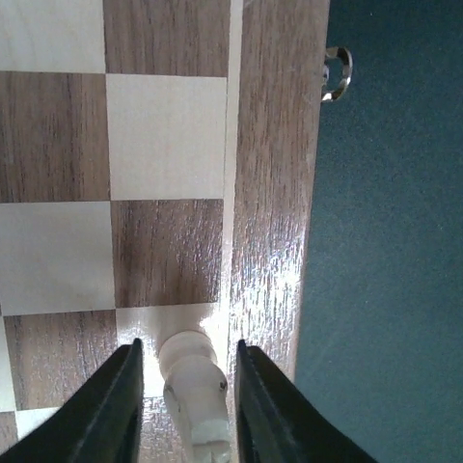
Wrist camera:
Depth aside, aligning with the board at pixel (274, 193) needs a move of two centimetres to the right and four centimetres up.
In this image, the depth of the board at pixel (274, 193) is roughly ten centimetres.
